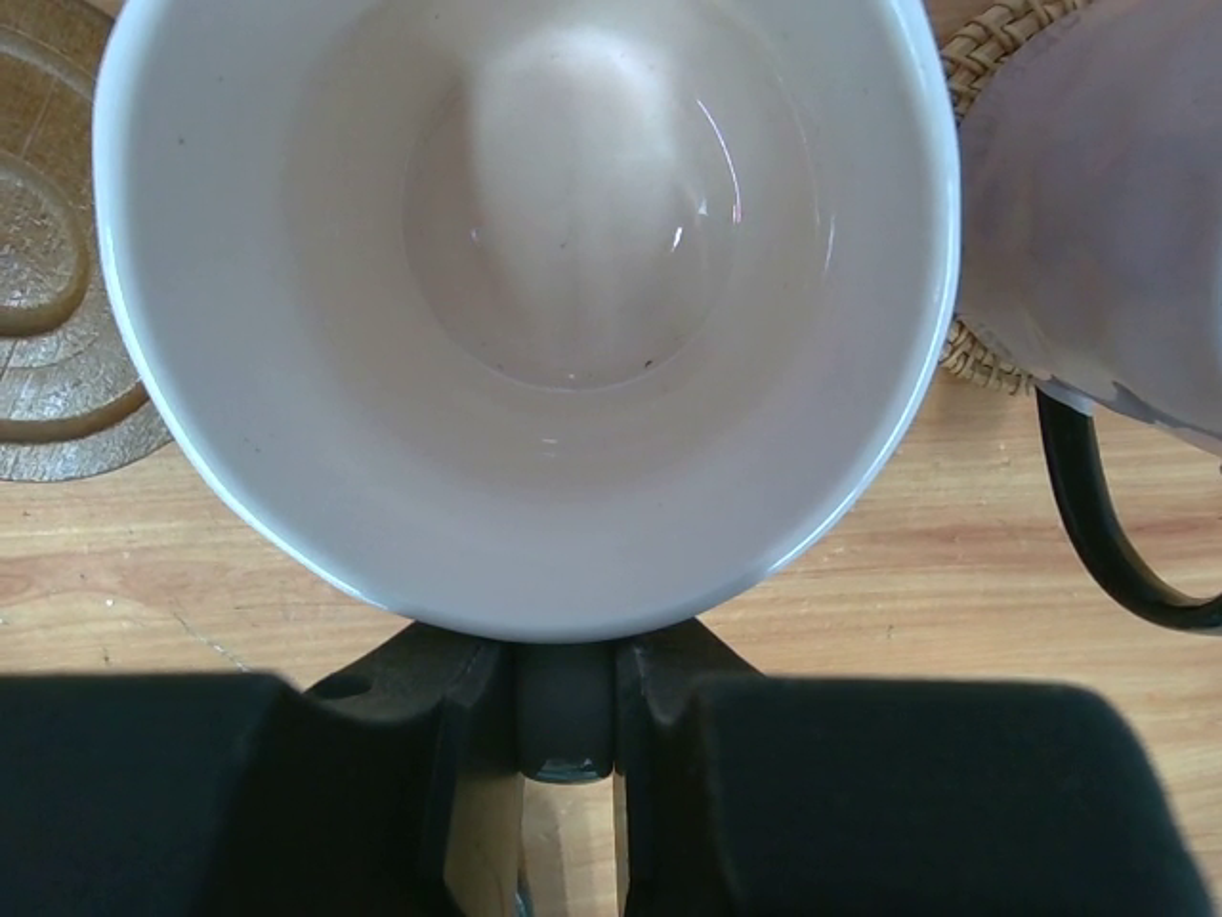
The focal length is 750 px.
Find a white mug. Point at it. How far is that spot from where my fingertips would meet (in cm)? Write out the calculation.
Where the fingertips would meet: pixel (573, 551), depth ≈ 14.9 cm
White mug: pixel (537, 310), depth ≈ 14.6 cm
Ahead = object depth - fingertip depth = 14.6 - 14.9 = -0.3 cm
Right of the fingertips ≈ -0.7 cm
Down from the fingertips ≈ -4.8 cm
Distance = sqrt(ahead^2 + right^2 + down^2) = sqrt((-0.3)^2 + (-0.7)^2 + (-4.8)^2) = 4.9 cm
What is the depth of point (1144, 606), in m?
0.141
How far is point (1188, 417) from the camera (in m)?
0.114
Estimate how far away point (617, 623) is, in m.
0.091
